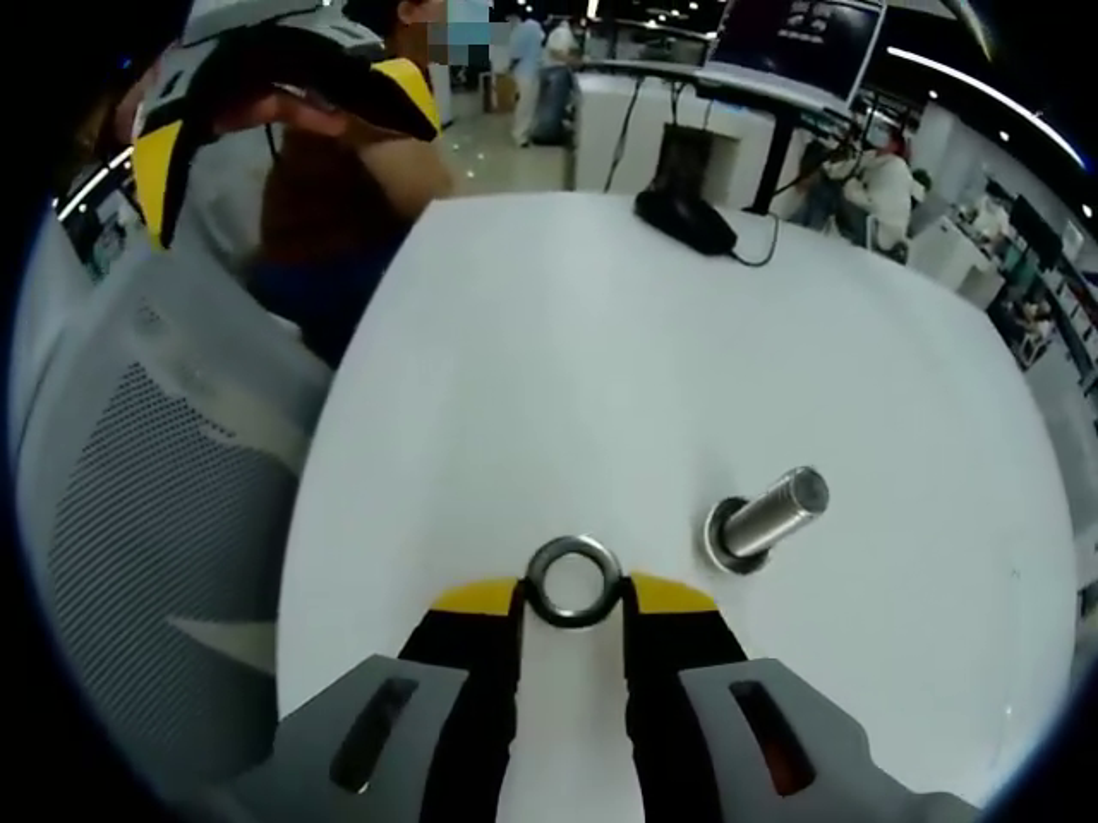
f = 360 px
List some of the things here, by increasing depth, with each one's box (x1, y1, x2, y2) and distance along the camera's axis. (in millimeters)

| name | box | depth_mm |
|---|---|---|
| silver metal bolt | [702, 466, 830, 573] | 133 |
| black computer mouse | [635, 189, 738, 255] | 282 |

